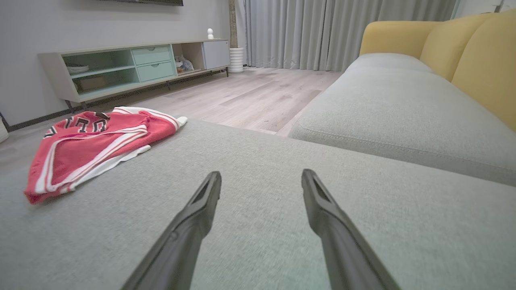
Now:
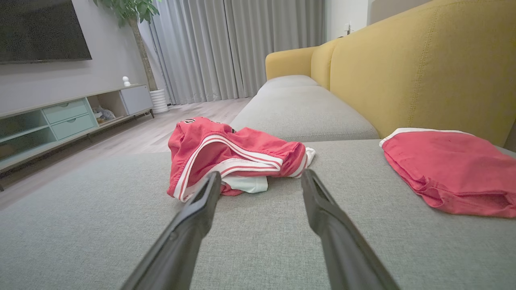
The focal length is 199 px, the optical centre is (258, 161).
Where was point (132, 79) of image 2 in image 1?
[216, 32]
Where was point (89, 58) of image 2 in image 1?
[181, 4]
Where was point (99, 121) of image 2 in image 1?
[178, 70]
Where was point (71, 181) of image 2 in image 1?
hidden
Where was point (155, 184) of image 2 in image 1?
hidden
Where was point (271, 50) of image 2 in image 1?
[375, 18]
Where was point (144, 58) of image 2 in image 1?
[231, 11]
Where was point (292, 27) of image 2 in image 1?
out of view
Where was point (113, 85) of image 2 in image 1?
[197, 36]
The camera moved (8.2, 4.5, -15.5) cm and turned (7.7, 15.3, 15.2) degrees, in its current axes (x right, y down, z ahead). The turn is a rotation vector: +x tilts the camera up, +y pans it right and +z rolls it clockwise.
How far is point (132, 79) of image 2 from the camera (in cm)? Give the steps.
Same point in image 1: (216, 32)
Lens distortion: small
Corrected for the turn = (216, 32) rotated by (-7.7, -15.3, -15.2) degrees = (130, 77)
Shift in x = 130 - 132 = -2 px, too small to triangulate
Estimated depth ≈ 307.2 cm
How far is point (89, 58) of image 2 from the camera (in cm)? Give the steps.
Same point in image 1: (181, 4)
Lens distortion: too large to triangulate
Estimated depth ≈ 230.8 cm
